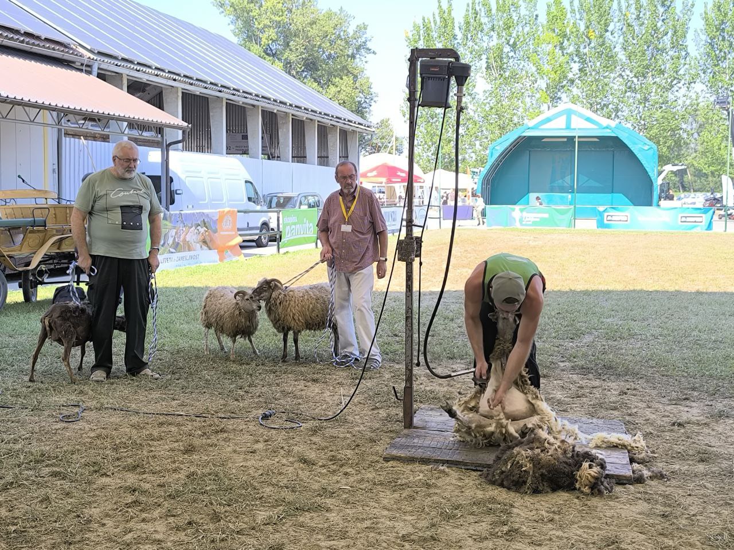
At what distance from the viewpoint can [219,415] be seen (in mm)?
5910

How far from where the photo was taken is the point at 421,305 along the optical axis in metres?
12.3

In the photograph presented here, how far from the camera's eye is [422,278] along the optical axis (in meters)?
15.8

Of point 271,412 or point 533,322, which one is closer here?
point 533,322

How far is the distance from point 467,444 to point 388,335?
15.1ft

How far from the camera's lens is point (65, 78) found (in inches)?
671

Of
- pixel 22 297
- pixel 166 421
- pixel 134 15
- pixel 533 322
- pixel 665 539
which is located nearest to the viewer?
pixel 665 539

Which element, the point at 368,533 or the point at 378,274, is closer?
the point at 368,533

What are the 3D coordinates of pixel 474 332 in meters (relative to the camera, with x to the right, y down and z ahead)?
(0.69, 0.37, 4.89)

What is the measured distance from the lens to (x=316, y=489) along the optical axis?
4.34 metres

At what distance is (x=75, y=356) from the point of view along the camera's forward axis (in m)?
7.89

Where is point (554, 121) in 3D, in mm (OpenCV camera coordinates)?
(8563, -7042, 35000)

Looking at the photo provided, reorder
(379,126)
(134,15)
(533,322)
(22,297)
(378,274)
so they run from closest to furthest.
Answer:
(533,322), (378,274), (22,297), (134,15), (379,126)

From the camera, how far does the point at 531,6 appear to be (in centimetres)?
5444

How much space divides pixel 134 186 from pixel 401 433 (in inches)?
137

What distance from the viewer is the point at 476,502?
162 inches

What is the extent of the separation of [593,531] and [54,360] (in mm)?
5779

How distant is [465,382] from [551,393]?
834 millimetres

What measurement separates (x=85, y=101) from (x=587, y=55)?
149 ft

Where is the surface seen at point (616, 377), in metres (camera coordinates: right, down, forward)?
(2.40, 0.99, 7.38)

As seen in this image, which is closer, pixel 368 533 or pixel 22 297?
pixel 368 533

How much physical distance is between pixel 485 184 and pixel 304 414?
115 ft

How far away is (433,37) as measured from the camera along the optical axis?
54.1 m
